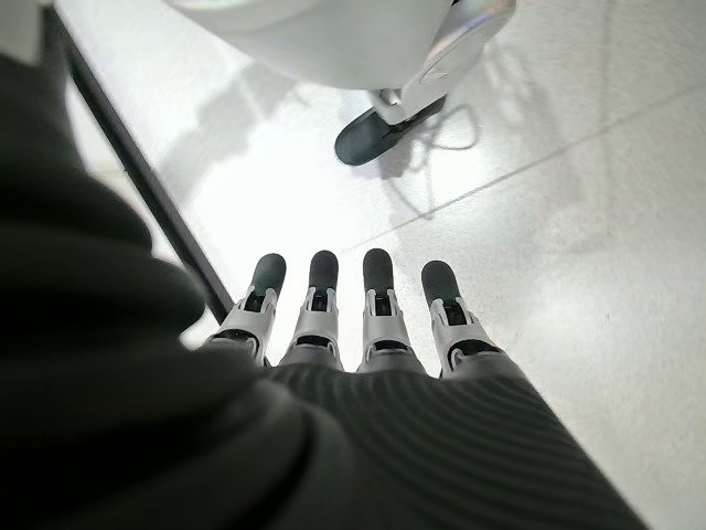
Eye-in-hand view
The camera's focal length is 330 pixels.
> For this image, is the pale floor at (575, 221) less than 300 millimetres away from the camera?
no
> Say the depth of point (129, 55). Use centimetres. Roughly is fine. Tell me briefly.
The z-distance from the camera to point (129, 55) is 58 centimetres.
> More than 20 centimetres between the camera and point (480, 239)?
yes
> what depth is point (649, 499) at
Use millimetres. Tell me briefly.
Looking through the camera, point (649, 499) is about 553 millimetres away.
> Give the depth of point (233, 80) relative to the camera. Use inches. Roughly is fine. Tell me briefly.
Point (233, 80) is at a depth of 21 inches.
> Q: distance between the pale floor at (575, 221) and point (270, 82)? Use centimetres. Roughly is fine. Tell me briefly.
The pale floor at (575, 221) and point (270, 82) sit about 51 centimetres from each other.
